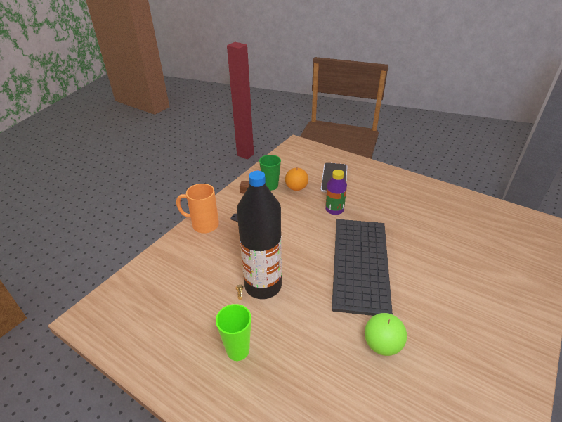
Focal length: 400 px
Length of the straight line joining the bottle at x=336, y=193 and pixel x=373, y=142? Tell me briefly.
From the bottle at x=336, y=193 to pixel x=373, y=142 it is 131.3 cm.
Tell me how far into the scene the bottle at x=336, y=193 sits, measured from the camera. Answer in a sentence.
In camera coordinates, the bottle at x=336, y=193 has a depth of 108.0 cm.
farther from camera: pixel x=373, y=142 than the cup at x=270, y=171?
yes
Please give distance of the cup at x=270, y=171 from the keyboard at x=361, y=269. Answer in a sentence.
The actual distance between the cup at x=270, y=171 and the keyboard at x=361, y=269 is close to 40.1 cm.
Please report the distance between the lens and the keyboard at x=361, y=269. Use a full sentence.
The distance between the camera and the keyboard at x=361, y=269 comes out to 95.1 cm.
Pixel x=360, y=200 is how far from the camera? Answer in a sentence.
The estimated depth of pixel x=360, y=200 from the camera is 117.6 cm.
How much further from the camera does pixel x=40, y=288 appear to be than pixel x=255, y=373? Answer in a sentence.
From the camera, pixel x=40, y=288 is more distant than pixel x=255, y=373 by 130.1 cm.
